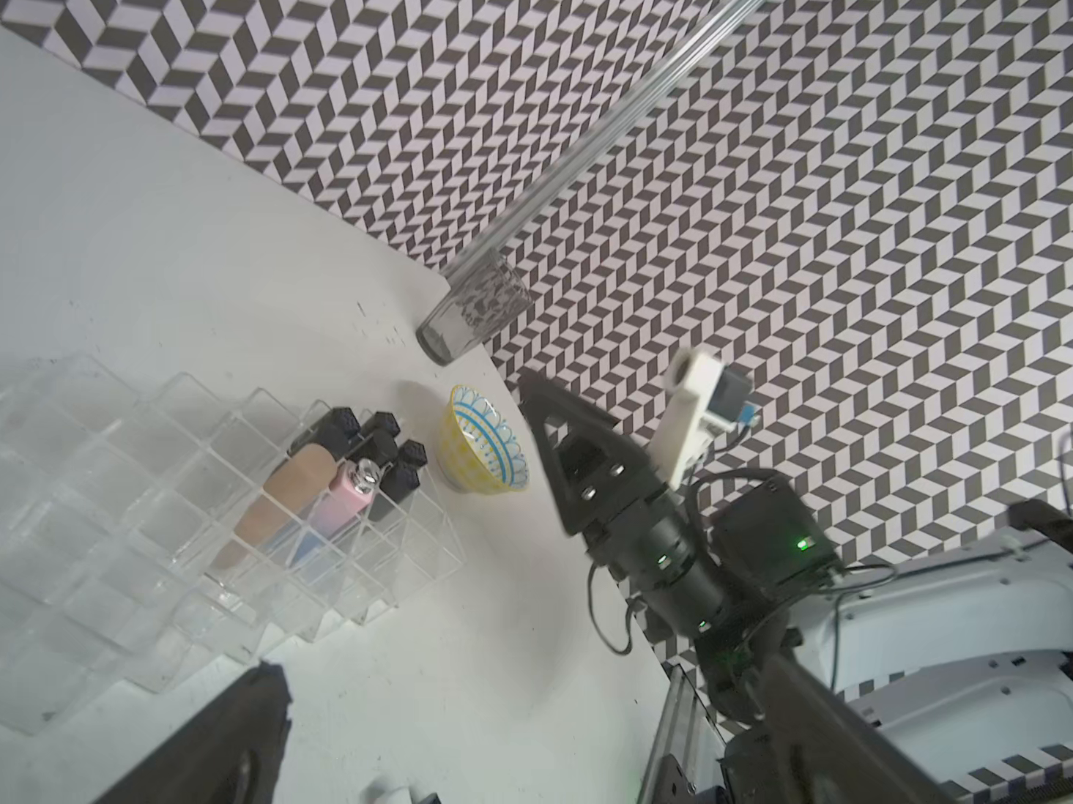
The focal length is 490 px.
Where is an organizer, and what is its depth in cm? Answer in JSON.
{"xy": [28, 561], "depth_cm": 20.3}
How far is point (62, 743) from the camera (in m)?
0.182
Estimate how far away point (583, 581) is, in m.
0.658
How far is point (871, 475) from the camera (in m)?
0.663
